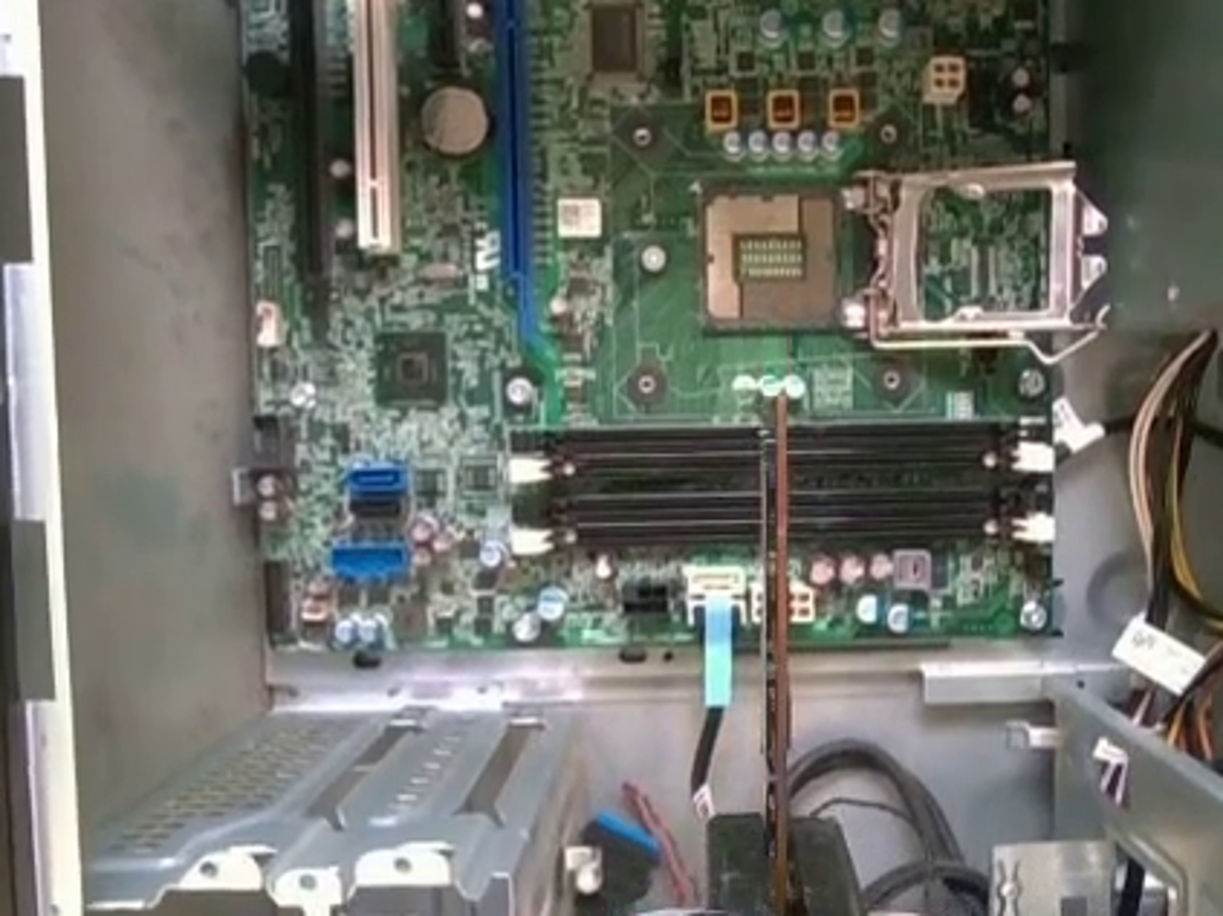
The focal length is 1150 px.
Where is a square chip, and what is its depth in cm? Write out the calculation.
Location: (773, 278)
Edge pixels: (770, 195), (770, 327)
Size in pixels = 327 - 195 = 132 px
Actual size ≈ 4.0 cm
Distance from the camera = focal length · actual size / size in pixels = 1150 · 4.0 / 132 = 34.8 cm
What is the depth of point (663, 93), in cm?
34.6
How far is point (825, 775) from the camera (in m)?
0.372
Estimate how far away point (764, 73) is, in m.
0.347
